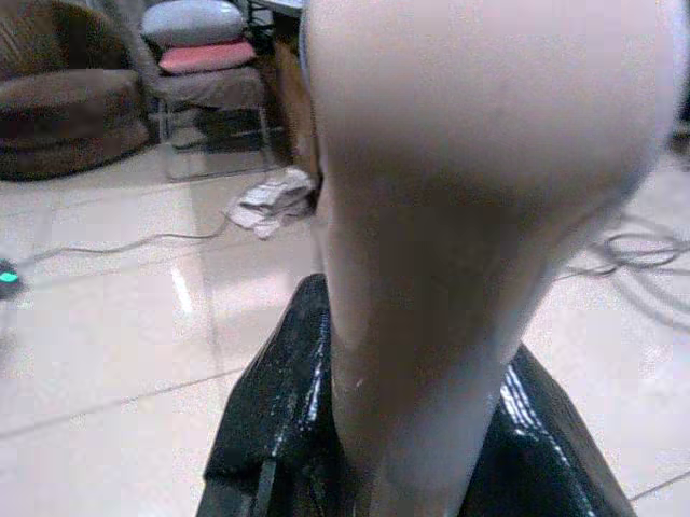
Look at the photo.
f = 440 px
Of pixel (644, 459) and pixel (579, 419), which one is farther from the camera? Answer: pixel (644, 459)
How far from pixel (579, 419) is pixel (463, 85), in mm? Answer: 50mm
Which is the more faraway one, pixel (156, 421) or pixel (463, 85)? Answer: pixel (156, 421)
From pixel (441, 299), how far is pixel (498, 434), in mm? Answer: 21mm
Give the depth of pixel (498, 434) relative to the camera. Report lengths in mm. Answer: 58mm
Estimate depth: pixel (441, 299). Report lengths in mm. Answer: 53mm
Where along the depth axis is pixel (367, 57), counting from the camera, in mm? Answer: 50mm
